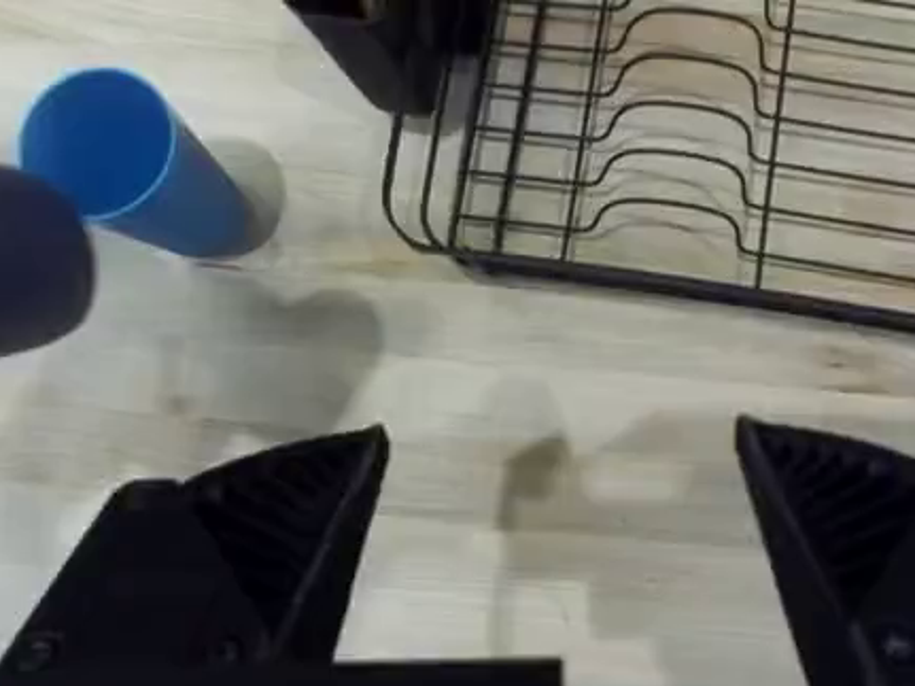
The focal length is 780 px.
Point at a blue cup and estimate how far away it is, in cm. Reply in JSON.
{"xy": [130, 147], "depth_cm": 42.7}
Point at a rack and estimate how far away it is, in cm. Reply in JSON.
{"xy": [775, 173], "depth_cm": 45.5}
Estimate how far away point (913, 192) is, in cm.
45.0
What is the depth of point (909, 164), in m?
0.452
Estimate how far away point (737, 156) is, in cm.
45.7
